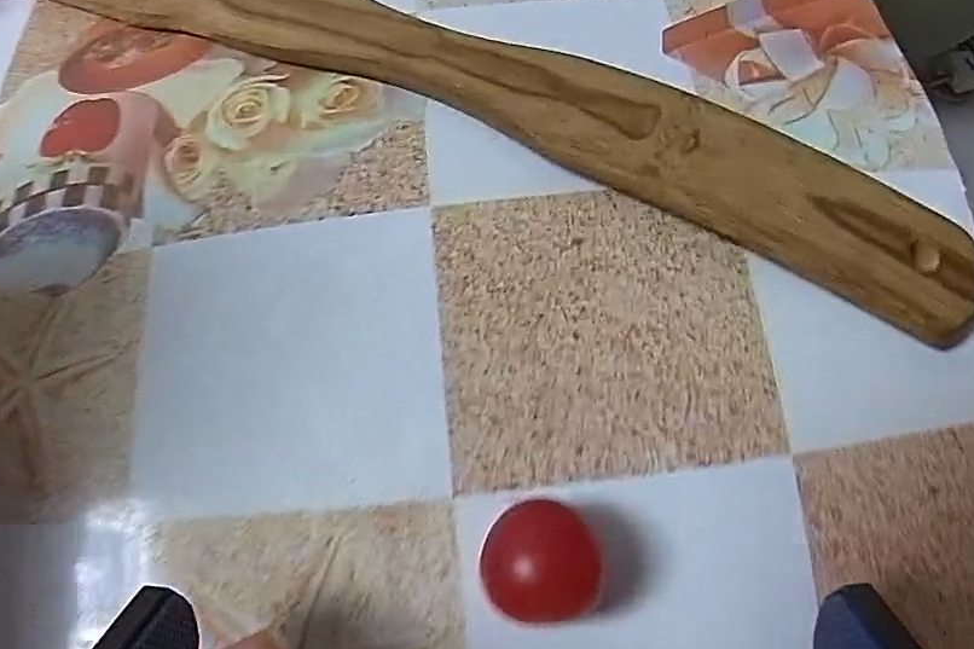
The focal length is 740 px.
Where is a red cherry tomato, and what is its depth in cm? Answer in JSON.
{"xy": [538, 552], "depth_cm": 11.8}
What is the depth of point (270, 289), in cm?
15.2
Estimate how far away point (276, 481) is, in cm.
13.8
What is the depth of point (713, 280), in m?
0.150
